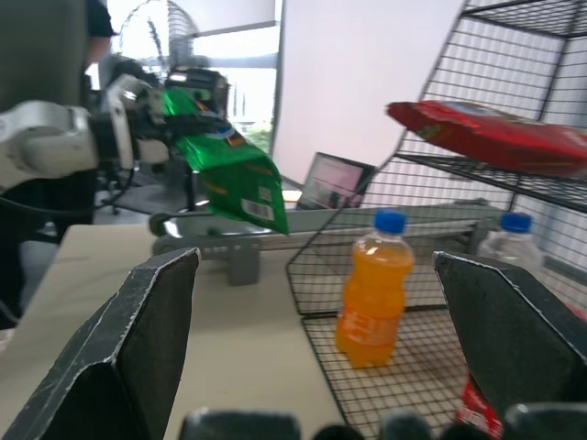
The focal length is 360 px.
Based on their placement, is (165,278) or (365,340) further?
(365,340)

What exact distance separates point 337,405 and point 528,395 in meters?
0.284

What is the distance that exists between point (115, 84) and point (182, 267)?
0.353 metres

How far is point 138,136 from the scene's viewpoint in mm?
367

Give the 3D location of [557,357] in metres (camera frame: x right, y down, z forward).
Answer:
(0.045, 0.024, 0.061)

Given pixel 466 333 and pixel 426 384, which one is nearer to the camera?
pixel 466 333

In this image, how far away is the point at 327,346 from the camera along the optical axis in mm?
388

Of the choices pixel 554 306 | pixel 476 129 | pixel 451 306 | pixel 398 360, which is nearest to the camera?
pixel 554 306

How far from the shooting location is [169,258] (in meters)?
0.084

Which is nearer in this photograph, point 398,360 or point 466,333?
point 466,333

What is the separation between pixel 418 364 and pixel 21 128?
1.489 ft

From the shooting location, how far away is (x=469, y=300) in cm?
8.6

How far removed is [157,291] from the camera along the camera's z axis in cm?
7.1

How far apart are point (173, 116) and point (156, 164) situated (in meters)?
0.055

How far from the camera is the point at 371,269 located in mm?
324

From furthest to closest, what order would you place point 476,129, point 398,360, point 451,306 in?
point 398,360 > point 476,129 > point 451,306

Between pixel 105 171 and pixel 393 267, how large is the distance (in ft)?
1.021

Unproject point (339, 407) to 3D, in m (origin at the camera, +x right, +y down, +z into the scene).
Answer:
(0.044, 0.166, 0.316)

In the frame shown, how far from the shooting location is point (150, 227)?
0.502 meters

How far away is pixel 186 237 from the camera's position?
0.422 m

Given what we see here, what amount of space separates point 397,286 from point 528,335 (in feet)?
0.903

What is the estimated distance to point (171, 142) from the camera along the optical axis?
0.373 metres

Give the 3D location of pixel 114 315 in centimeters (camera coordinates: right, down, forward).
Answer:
(-3.1, 1.7, 6.4)
